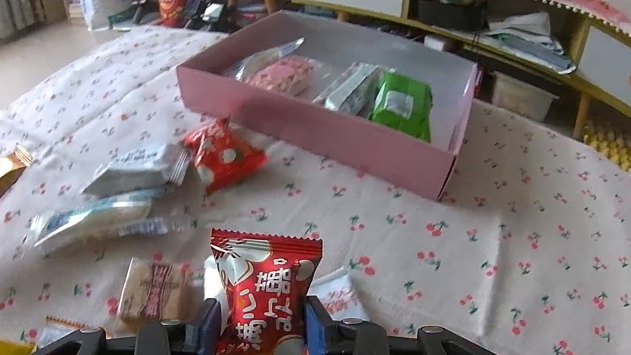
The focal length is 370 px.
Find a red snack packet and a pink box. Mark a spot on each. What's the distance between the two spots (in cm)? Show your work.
Red snack packet: pixel (225, 158), depth ≈ 27.0 cm
Pink box: pixel (419, 167), depth ≈ 24.8 cm
Difference across the image ≈ 14.1 cm
Depth difference = 27.0 - 24.8 = 2.2 cm
Distance = sqrt(difference across the image^2 + depth difference^2) = sqrt(14.1^2 + 2.2^2) = 14.3 cm
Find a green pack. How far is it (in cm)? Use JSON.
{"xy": [403, 104], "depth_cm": 26.2}
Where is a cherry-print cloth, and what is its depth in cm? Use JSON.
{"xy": [534, 258], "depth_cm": 21.6}
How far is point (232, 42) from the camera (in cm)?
36.6
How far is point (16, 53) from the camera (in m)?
1.668
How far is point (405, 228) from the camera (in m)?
0.243
